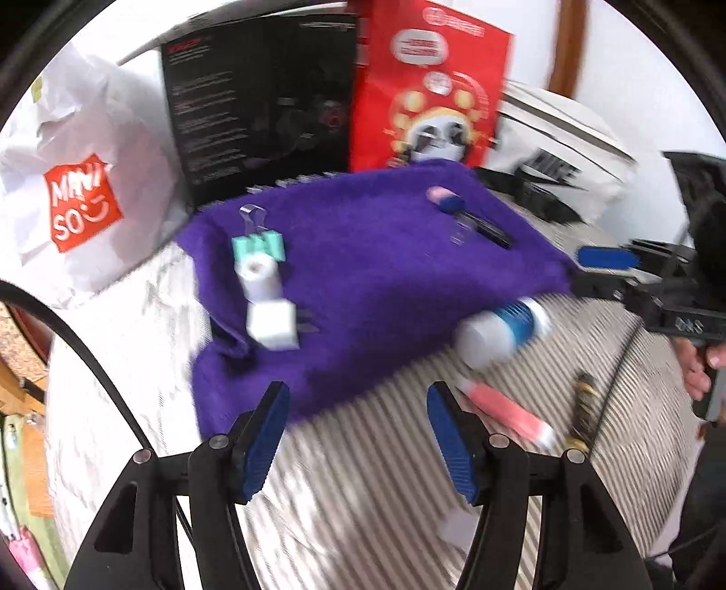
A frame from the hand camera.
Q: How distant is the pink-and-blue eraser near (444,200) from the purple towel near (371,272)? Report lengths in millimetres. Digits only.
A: 150
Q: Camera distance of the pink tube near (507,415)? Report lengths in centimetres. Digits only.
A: 16.5
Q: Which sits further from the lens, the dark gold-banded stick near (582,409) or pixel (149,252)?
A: pixel (149,252)
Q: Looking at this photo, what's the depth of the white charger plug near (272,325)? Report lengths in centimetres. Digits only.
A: 17.8
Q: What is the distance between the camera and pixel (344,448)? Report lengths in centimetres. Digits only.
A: 16.1
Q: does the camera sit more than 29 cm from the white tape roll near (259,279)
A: no
